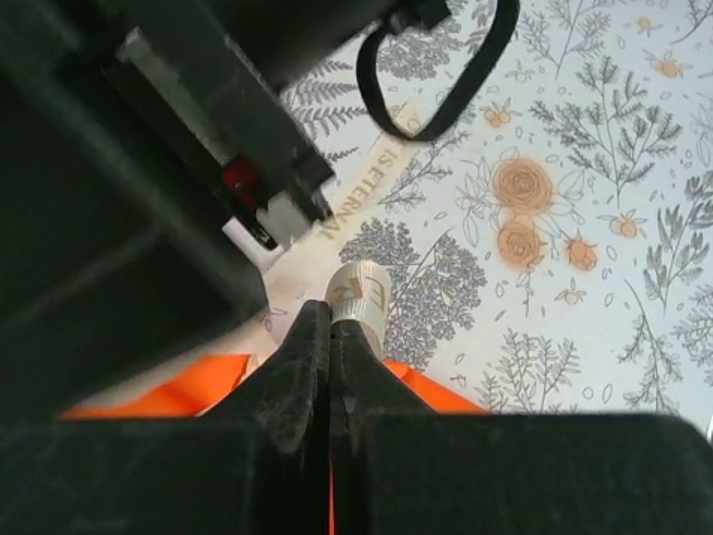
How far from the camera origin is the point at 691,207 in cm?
38.9

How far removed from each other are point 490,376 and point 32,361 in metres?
0.267

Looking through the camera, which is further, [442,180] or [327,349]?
[442,180]

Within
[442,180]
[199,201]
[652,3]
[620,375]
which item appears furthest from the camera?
[652,3]

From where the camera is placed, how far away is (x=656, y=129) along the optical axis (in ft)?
1.334

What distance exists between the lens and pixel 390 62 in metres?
0.400

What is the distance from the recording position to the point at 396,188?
368 mm

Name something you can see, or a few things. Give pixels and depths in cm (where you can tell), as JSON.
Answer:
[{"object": "orange paper", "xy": [152, 393]}, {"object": "cream ribbon", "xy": [360, 294], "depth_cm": 15.4}]

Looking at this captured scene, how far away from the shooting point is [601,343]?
1.148ft

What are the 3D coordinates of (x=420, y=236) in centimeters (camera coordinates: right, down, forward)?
(3.8, -1.9, 36.0)

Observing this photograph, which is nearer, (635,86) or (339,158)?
(339,158)

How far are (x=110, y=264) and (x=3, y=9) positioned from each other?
0.145 ft

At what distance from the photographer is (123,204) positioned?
9.9 cm

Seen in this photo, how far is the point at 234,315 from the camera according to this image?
0.339ft

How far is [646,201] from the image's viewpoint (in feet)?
1.268

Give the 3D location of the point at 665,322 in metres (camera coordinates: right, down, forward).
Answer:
(0.184, 0.033, 0.359)

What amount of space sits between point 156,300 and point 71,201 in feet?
0.075

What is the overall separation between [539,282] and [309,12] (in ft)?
0.944
